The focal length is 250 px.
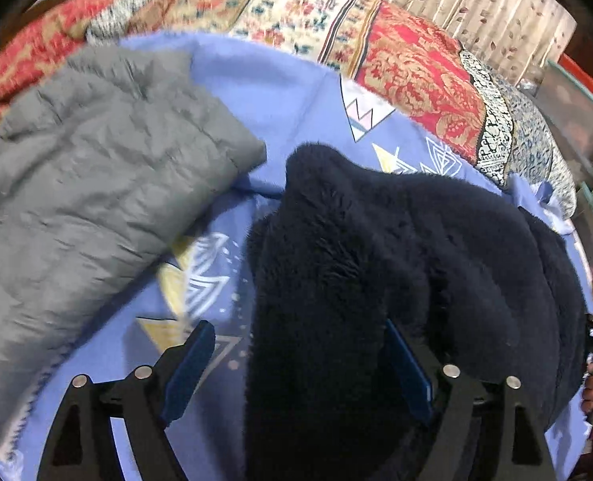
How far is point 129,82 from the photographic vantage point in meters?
0.156

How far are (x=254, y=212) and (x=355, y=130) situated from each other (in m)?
0.172

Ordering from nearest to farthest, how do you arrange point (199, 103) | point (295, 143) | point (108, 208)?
point (108, 208), point (199, 103), point (295, 143)

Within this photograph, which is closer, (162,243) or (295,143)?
(162,243)

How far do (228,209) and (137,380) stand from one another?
7.16 inches

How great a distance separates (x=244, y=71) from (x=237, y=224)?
0.201m

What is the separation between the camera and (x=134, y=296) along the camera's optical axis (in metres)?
0.171

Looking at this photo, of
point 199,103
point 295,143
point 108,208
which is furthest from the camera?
point 295,143

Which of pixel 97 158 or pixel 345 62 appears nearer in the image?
pixel 97 158

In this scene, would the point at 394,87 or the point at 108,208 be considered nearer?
the point at 108,208

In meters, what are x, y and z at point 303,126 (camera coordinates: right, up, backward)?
(0.008, 0.133, -0.265)

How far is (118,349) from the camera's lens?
0.476 ft

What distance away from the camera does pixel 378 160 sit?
0.947 ft

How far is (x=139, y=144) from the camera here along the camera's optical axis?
0.148m

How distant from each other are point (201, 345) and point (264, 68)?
1.016 ft

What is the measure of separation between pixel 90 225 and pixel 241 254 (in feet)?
0.411

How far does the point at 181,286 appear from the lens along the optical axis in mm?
181

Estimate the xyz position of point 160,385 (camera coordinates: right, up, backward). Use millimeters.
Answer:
(-43, -45, -59)

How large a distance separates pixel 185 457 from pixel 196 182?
0.203 meters

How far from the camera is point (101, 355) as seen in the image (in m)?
0.138

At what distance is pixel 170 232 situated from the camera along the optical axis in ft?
0.531

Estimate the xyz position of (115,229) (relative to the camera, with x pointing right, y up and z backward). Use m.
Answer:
(-0.120, 0.010, -0.132)

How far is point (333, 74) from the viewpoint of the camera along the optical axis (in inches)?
10.78
